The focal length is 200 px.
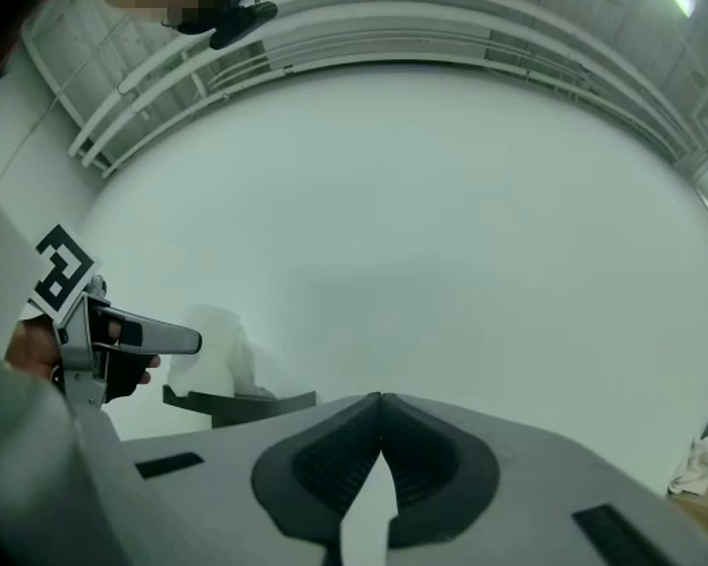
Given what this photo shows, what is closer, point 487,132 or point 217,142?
point 487,132

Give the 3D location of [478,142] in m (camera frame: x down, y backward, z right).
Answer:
(-0.352, -0.388, 0.293)

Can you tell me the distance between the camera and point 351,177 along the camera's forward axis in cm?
36.4

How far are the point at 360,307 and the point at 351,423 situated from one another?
19.6 centimetres

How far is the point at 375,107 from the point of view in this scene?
19.12 inches

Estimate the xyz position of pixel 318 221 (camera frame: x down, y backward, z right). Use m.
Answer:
(-0.102, -0.332, -0.059)

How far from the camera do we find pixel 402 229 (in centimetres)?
30.2

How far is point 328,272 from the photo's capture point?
29.5cm

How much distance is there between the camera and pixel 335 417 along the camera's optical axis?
0.248 ft

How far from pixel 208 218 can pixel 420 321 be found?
46.6 cm

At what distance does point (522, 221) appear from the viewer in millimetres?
284

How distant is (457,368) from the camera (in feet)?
0.729

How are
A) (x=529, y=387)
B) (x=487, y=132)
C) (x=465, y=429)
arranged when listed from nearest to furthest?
1. (x=465, y=429)
2. (x=529, y=387)
3. (x=487, y=132)

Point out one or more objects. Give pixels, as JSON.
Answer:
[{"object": "roll", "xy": [216, 349]}]

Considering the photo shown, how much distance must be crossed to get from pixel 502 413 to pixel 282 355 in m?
0.302

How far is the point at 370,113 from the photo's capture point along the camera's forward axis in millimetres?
471

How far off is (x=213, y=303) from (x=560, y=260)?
0.598 metres

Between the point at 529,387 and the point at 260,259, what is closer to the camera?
the point at 529,387
